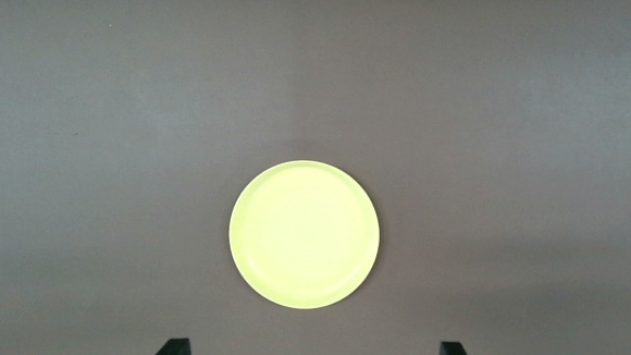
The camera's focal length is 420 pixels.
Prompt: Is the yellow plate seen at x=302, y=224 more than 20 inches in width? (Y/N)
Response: N

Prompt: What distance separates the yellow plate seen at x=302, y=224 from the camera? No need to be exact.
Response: 21 inches

